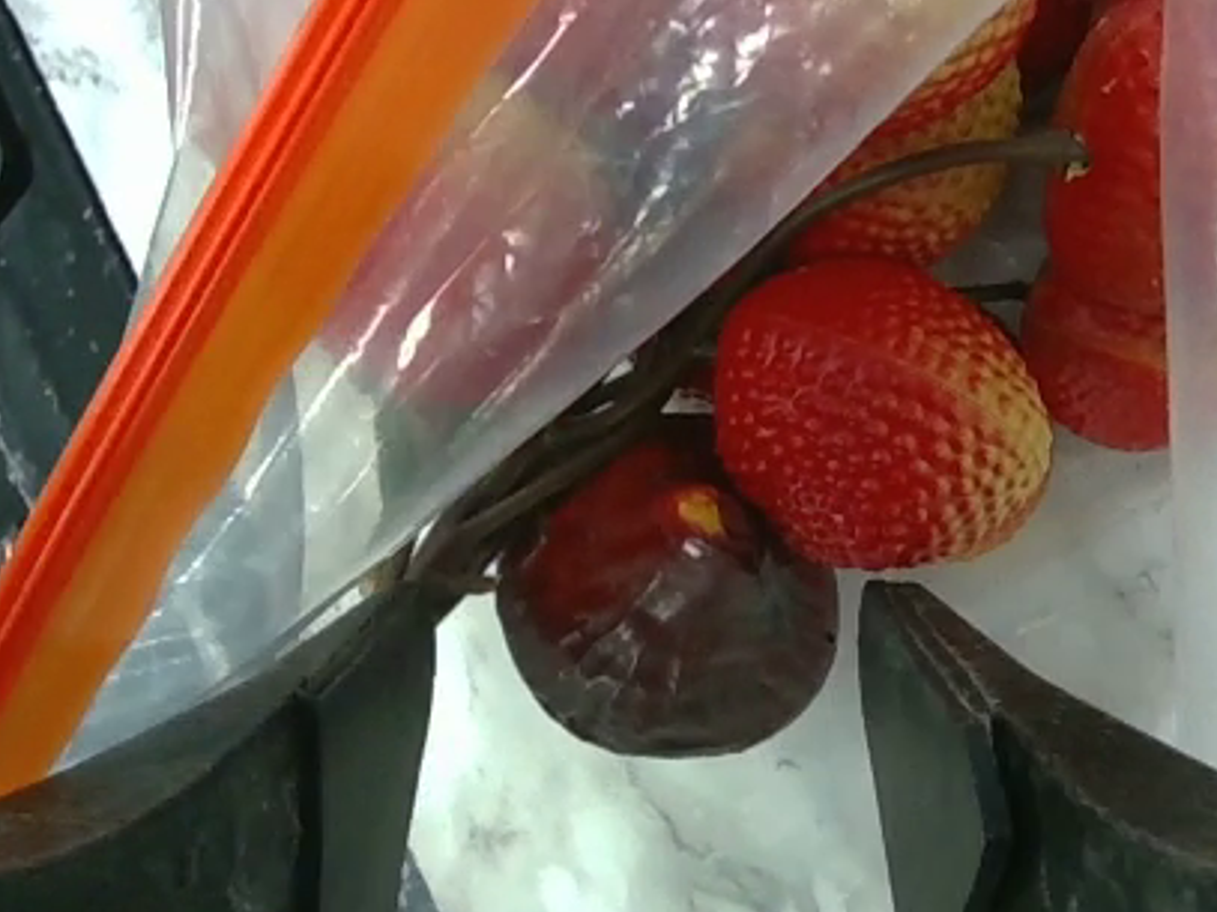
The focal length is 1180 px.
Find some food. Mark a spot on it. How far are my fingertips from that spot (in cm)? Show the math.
Where the fingertips would meet: at (645, 598), depth ~ 14.9 cm
Food: at (877, 405), depth ~ 13.8 cm
Forward = object depth - fingertip depth = 13.8 - 14.9 = -1.1 cm
Right of the fingertips ~ 2.8 cm
Down from the fingertips ~ -2.4 cm
Straight-line distance = sqrt(forward**2 + right**2 + down**2) = sqrt((-1.1)**2 + 2.8**2 + (-2.4)**2) = 3.8 cm
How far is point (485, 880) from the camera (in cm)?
24.3
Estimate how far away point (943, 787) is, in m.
0.10
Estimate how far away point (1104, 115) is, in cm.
14.8
